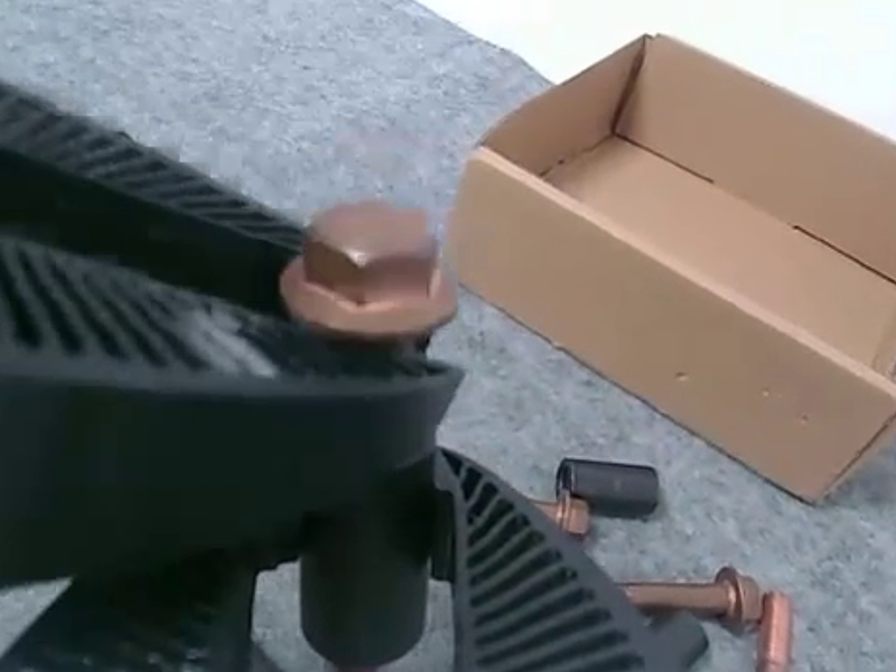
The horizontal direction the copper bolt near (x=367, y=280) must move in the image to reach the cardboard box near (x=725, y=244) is right.
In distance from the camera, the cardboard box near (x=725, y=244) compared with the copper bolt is farther.
